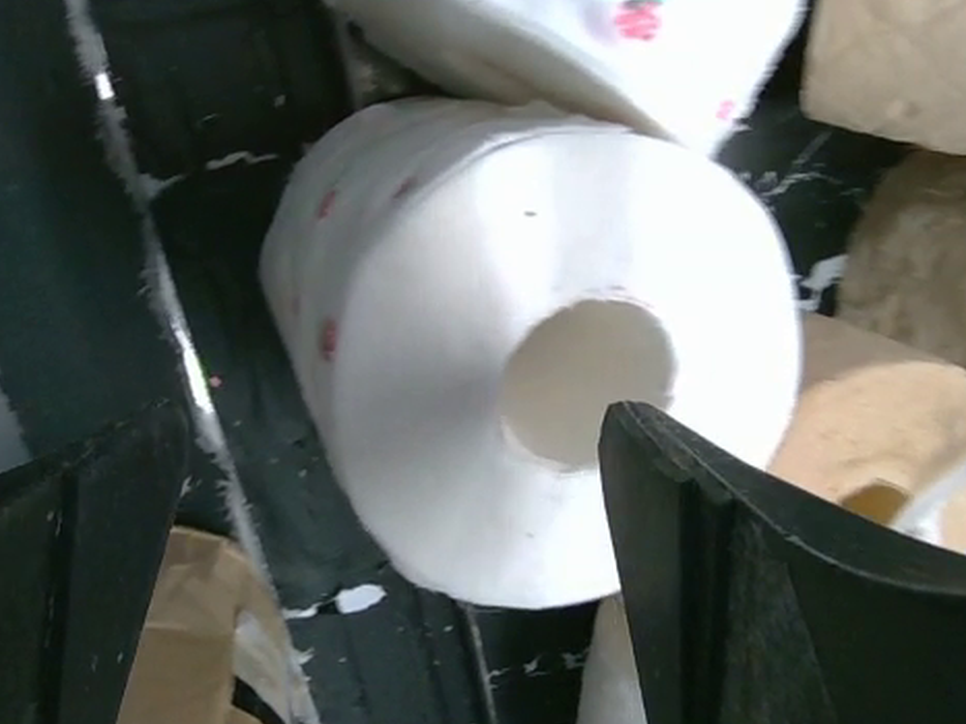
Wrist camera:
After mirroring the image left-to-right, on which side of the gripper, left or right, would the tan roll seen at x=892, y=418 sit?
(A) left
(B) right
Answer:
A
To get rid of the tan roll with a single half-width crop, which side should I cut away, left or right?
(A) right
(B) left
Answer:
A
